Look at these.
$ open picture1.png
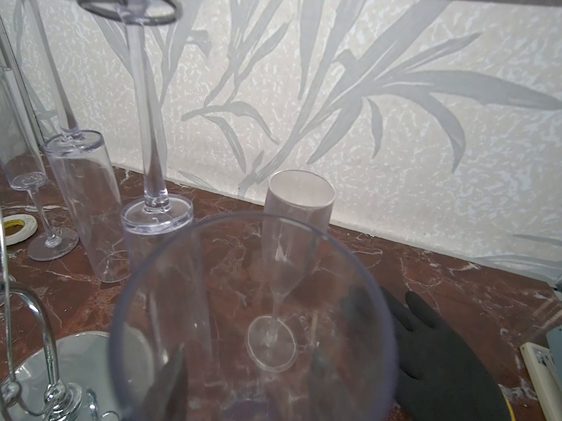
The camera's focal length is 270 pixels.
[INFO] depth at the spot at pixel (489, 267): 52 cm
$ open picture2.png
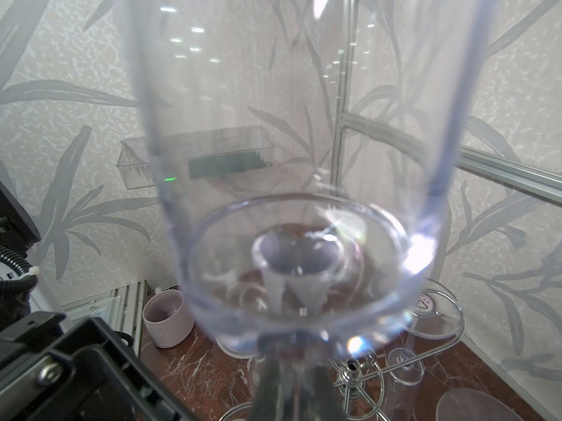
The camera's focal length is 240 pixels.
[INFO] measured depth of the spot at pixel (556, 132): 36 cm
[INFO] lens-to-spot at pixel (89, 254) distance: 68 cm
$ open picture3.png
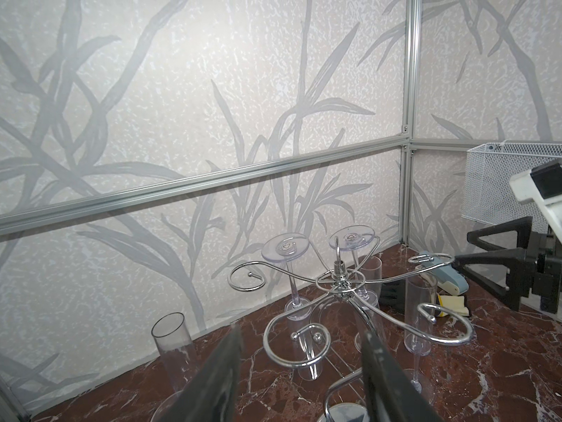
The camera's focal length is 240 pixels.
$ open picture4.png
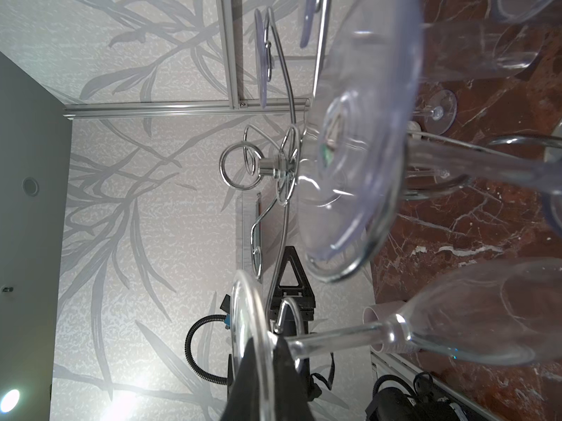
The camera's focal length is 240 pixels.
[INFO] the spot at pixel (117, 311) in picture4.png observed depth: 67 cm
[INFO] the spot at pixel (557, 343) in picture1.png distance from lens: 35 cm
